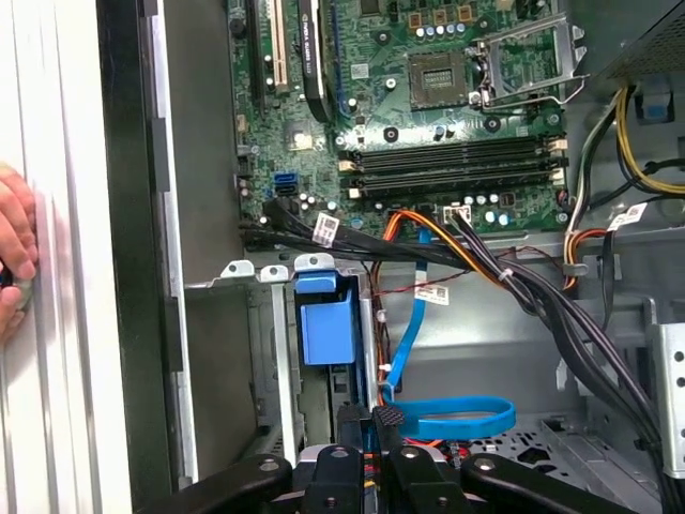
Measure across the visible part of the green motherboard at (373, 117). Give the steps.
Real size ~ 24.4 cm
Edge pixels: (236, 117), (562, 117)
Size in pixels = 562 - 236 = 326 px
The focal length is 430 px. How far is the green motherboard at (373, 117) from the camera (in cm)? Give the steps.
Distance from the camera = focal length * real size / size in pixels = 430 * 24.4 / 326 = 32.2 cm
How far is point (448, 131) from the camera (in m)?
0.314
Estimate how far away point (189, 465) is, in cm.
17.9
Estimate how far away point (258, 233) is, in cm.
28.9
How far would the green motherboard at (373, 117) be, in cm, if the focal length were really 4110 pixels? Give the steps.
Distance from the camera = focal length * real size / size in pixels = 4110 * 24.4 / 326 = 307.6 cm
